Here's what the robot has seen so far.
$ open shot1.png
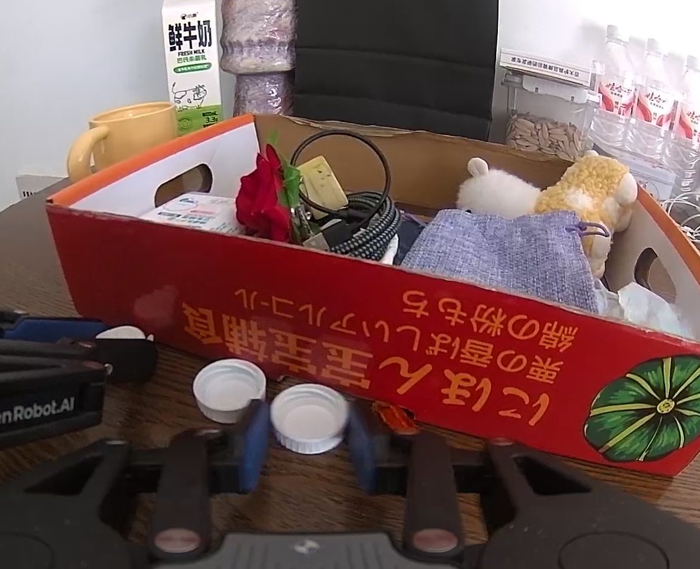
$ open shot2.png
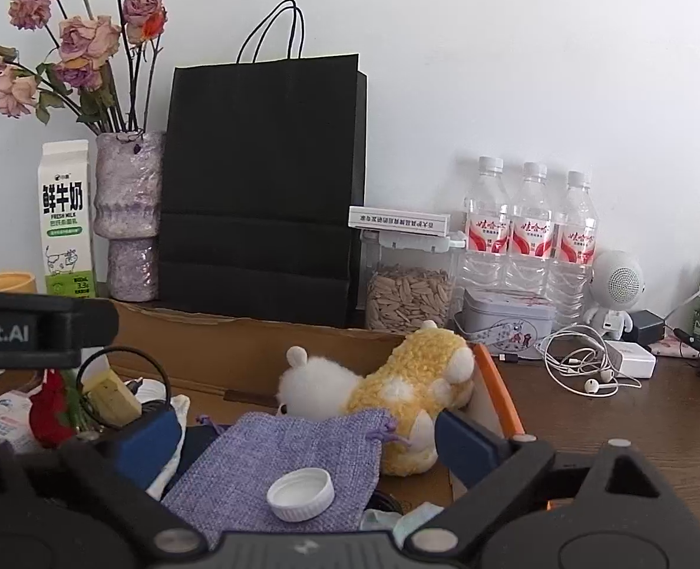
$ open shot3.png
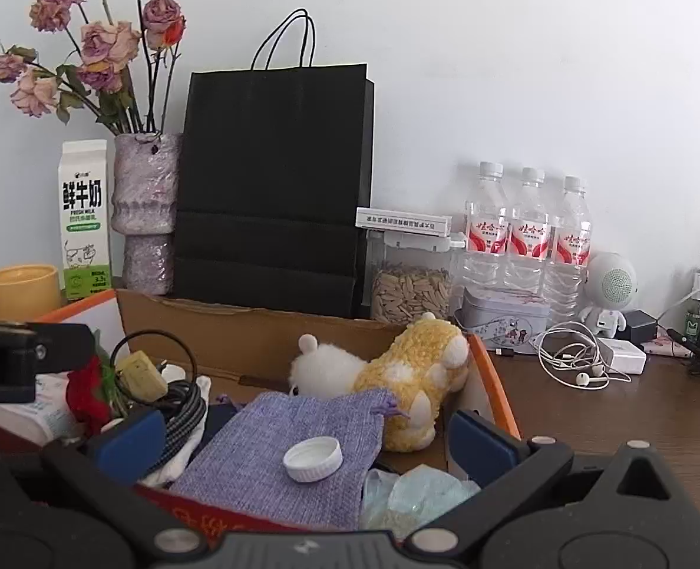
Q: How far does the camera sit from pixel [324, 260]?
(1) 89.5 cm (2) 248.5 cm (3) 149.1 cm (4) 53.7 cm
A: (4)
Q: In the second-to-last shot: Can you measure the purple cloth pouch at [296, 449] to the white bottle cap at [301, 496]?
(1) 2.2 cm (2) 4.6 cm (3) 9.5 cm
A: (2)
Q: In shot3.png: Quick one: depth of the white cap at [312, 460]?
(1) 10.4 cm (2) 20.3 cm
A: (2)
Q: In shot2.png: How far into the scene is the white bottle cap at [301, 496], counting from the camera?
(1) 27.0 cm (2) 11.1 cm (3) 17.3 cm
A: (3)
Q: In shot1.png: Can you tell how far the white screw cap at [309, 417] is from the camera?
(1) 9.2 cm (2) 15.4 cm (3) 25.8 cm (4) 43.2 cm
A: (2)
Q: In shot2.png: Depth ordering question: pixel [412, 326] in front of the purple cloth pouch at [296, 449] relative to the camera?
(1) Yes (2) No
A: (2)
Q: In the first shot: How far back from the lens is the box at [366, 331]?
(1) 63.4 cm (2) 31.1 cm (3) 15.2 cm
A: (3)
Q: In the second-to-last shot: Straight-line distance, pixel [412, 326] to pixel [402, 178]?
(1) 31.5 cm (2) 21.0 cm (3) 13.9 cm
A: (2)
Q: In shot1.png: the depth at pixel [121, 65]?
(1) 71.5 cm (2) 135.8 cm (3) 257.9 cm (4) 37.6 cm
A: (1)
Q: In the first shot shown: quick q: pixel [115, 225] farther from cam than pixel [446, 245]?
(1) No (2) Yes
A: (1)
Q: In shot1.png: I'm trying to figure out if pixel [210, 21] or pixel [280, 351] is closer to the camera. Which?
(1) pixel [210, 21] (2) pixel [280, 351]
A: (2)
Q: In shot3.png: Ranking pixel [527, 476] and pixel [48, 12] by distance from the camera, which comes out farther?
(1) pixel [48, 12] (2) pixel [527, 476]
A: (1)
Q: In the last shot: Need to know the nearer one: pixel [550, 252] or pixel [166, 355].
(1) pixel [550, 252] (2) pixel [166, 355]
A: (2)
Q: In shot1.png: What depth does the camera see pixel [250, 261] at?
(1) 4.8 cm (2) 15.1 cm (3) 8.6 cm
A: (2)
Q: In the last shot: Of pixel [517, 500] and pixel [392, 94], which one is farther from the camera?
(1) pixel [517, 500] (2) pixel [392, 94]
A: (2)
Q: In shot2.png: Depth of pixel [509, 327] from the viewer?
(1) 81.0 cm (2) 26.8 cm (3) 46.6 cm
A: (3)
